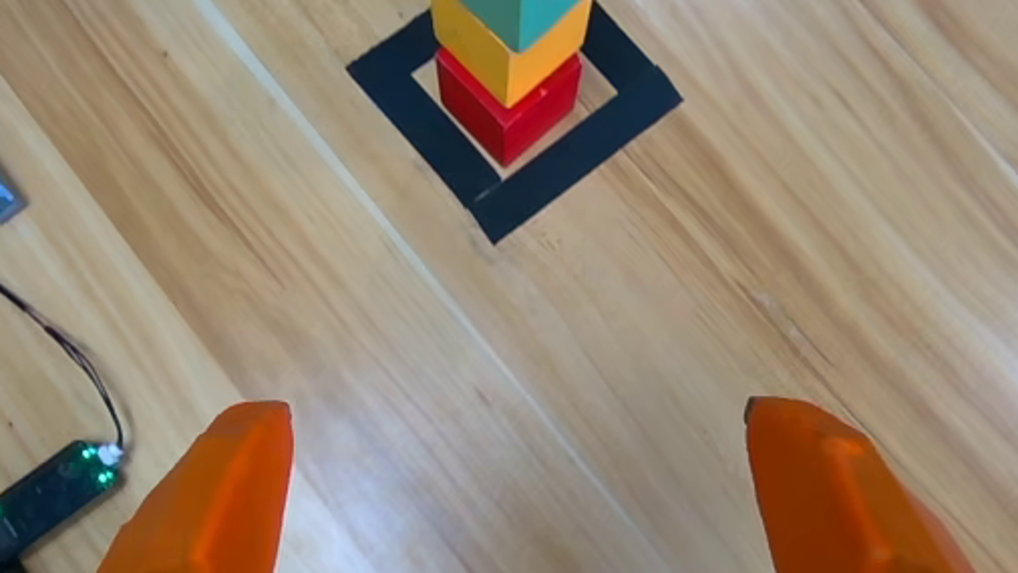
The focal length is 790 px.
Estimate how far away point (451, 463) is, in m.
0.32
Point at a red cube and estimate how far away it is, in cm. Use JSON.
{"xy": [503, 129], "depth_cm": 30.2}
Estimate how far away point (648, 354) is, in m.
0.32
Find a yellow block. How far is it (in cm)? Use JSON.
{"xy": [510, 73], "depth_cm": 26.7}
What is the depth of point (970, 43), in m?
0.33
